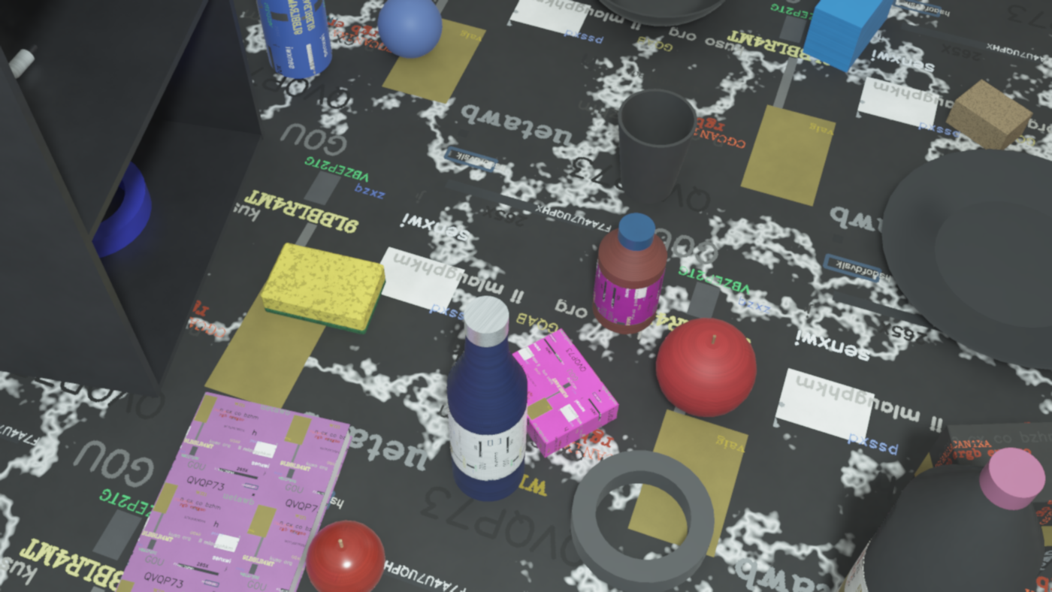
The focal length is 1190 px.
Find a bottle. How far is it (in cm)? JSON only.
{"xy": [629, 276], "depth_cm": 99.4}
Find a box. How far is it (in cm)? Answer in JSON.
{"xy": [989, 116], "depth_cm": 117.7}
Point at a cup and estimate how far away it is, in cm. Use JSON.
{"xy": [654, 126], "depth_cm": 113.7}
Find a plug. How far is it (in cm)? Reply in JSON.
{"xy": [22, 60], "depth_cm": 92.2}
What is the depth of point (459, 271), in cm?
109.8
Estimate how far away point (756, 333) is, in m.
1.07
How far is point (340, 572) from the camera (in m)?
0.88
